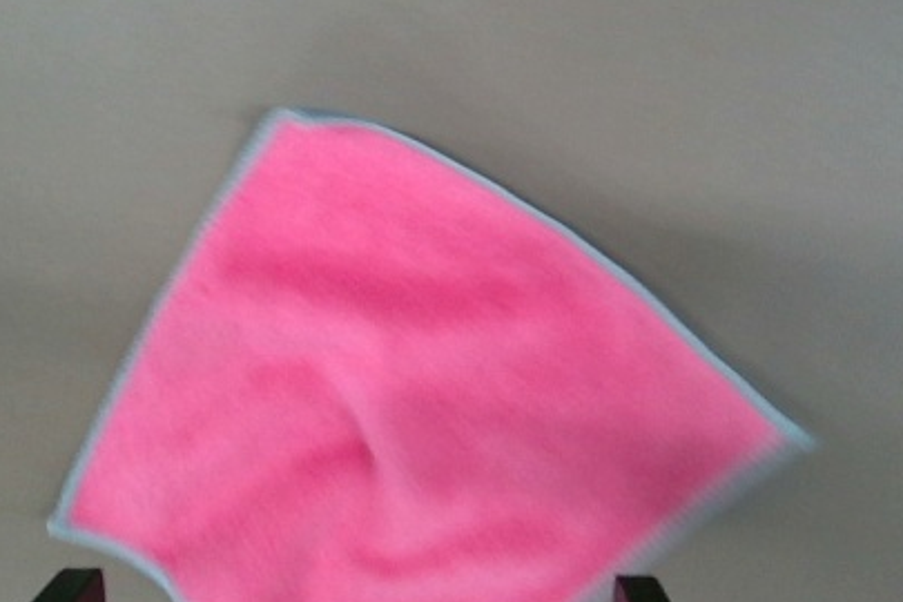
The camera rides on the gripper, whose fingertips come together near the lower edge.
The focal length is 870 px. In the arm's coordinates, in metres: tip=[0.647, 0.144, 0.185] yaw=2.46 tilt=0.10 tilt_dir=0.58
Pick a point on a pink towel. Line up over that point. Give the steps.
Pink towel: at (397, 429)
Spot straight below the gripper: (406, 330)
Error right in the picture ≈ -0.005 m
Error up in the picture ≈ -0.041 m
Picture right, in the arm's axes = (cos(yaw), sin(yaw)) = (cos(2.46), sin(2.46)) = (-0.777, 0.630)
Picture up, in the arm's axes = (-sin(yaw), cos(yaw)) = (-0.630, -0.777)
Move = error right × picture right + error up × picture up = -0.005 × (-0.777, 0.630) + (-0.041) × (-0.630, -0.777) = (0.030, 0.029) m
New position = tip + move = (0.647, 0.144) + (0.030, 0.029) = (0.677, 0.173) m
Distance to move = √(0.030² + 0.029²) = 0.042 m
Lined up before the move (within 0.02 m)? 0.042 ≥ 0.02, so no
